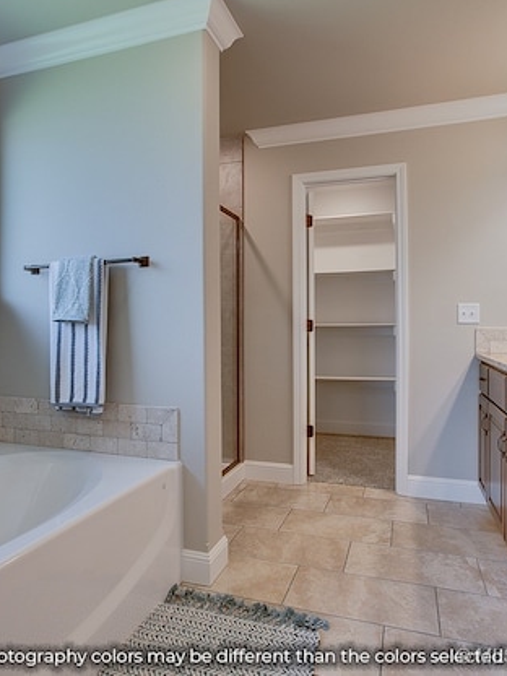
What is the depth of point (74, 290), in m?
1.992
